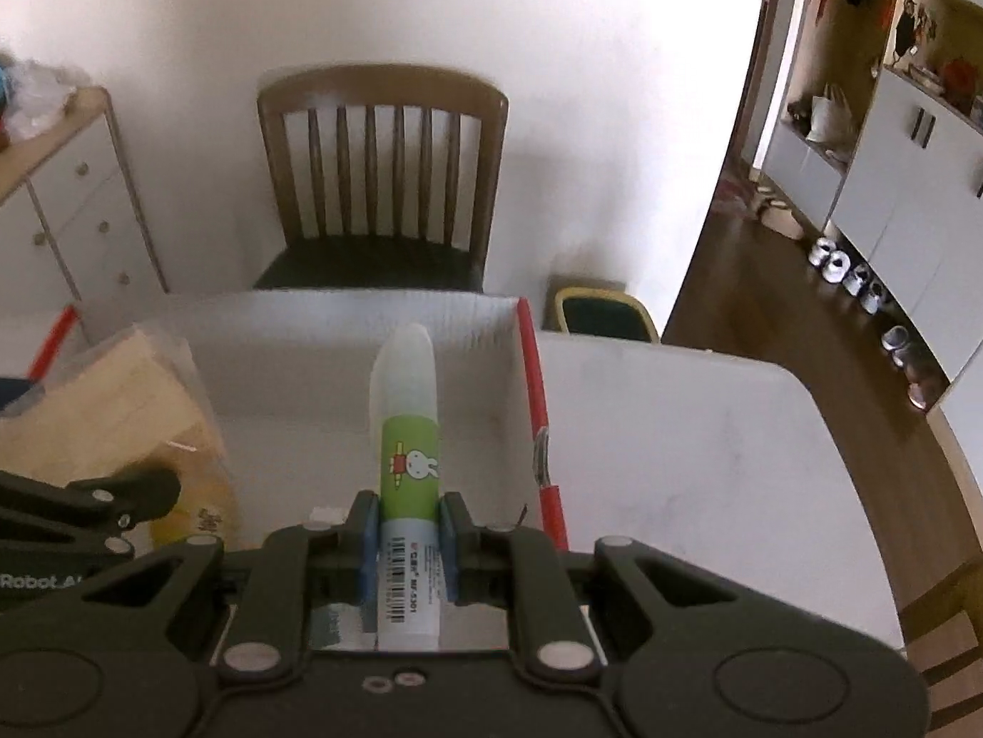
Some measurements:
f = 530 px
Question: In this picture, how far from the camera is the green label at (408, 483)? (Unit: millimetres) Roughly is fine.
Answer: 139

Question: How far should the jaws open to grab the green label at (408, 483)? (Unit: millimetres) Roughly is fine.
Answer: 16

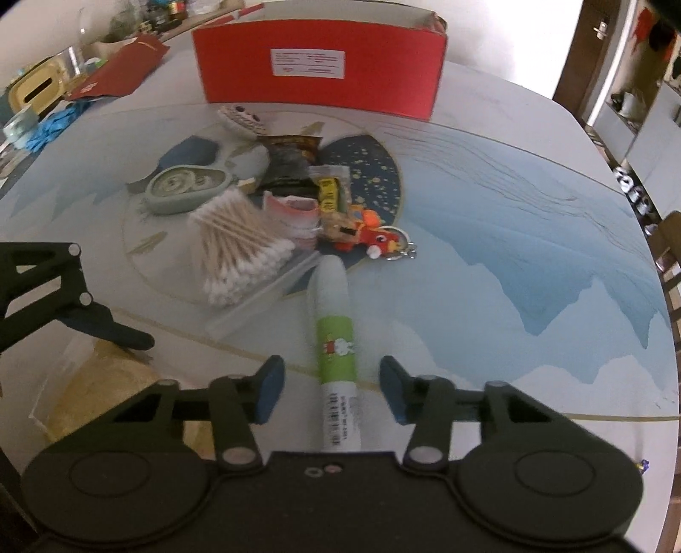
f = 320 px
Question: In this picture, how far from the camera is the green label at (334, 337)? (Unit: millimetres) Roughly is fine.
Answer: 160

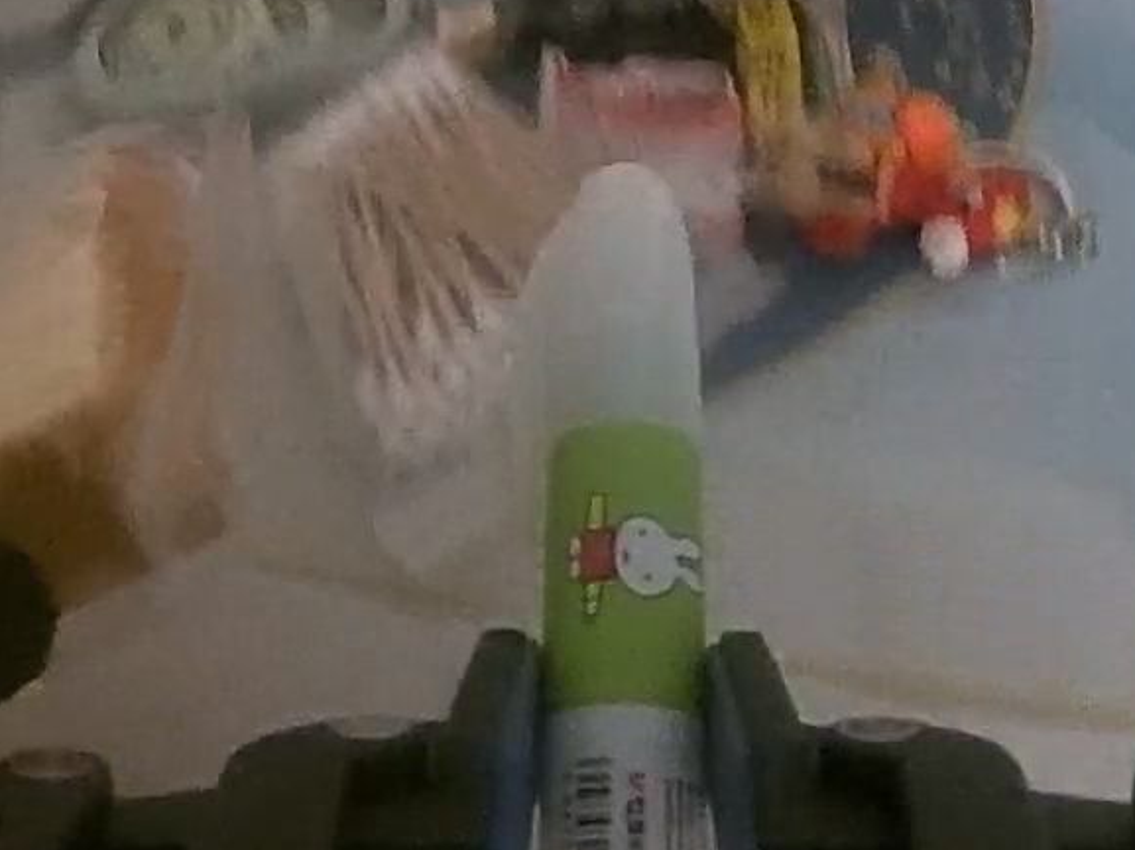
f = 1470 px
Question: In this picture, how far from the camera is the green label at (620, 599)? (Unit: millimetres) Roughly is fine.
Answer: 139

